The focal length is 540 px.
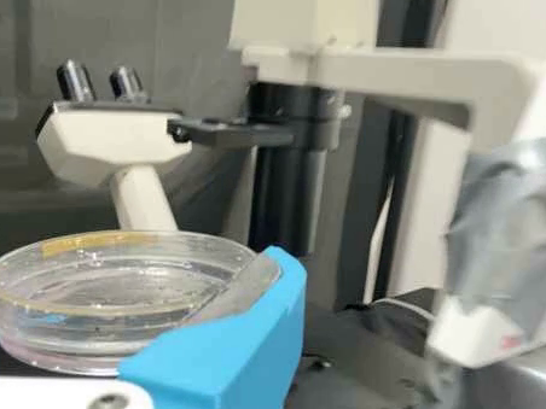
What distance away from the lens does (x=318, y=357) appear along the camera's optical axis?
384 mm

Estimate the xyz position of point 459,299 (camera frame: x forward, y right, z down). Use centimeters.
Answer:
(21.5, 7.4, 3.8)

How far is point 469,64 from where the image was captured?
0.242m

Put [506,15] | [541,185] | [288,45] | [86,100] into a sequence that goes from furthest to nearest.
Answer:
[506,15] > [86,100] > [288,45] > [541,185]

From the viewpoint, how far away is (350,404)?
1.089 ft

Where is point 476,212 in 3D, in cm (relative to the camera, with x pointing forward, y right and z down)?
(22.3, 8.4, 0.3)

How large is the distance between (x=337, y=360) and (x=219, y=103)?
49.9cm

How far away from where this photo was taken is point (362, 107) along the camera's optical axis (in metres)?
0.997

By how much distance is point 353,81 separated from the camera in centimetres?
29.0

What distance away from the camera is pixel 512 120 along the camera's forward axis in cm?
22.6

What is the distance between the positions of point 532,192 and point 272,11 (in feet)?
0.608

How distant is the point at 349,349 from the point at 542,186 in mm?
230

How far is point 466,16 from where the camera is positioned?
0.926 metres

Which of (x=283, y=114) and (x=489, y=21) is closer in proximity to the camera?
(x=283, y=114)

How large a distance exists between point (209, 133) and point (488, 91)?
0.141 m

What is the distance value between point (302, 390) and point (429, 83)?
20.2 cm

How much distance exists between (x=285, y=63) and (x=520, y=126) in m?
0.144

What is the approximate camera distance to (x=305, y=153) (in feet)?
1.104

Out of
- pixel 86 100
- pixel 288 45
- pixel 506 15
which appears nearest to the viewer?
pixel 288 45

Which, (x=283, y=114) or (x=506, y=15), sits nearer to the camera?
(x=283, y=114)

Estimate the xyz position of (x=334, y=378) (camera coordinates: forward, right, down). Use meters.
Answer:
(0.359, 0.040, 0.115)

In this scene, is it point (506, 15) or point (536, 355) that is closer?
point (536, 355)

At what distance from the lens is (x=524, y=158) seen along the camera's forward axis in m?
0.209
